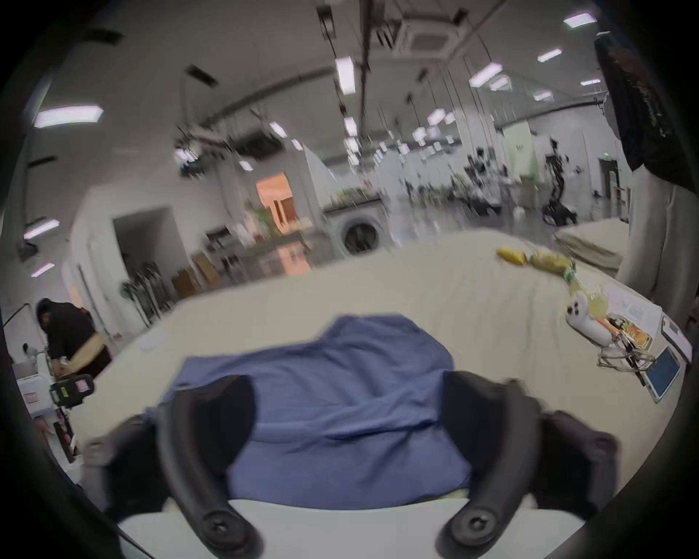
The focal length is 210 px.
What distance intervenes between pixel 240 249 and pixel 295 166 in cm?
550.1

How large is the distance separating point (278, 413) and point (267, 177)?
7493mm

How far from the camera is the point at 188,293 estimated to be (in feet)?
14.204

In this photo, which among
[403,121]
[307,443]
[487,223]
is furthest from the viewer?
[403,121]

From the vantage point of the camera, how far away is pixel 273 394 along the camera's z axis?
0.333 meters

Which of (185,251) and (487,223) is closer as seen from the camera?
(487,223)

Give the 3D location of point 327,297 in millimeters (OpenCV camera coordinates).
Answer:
(-72, 56, 672)

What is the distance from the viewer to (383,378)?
31.0 centimetres

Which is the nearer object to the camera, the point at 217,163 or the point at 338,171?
the point at 217,163

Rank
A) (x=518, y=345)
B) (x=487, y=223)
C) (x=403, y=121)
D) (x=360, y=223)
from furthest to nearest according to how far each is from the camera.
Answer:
(x=403, y=121), (x=487, y=223), (x=360, y=223), (x=518, y=345)

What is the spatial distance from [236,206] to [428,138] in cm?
753.7

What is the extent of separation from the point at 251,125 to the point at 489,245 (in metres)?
9.195

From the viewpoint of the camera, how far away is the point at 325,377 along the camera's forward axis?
13.86 inches

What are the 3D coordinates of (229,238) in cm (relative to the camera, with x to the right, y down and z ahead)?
(-368.0, -126.2, 554.8)

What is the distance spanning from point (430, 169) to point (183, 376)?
877.4 centimetres

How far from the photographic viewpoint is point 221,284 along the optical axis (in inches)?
165.31

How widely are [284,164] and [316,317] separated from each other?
7.044 metres

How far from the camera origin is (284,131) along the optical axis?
22.425 feet

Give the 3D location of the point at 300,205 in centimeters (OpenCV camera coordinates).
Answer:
(-163.4, -247.5, 650.2)

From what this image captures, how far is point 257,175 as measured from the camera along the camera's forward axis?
6.147 meters

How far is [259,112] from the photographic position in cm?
571.6

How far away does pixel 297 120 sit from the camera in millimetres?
6608

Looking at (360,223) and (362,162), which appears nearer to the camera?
(360,223)
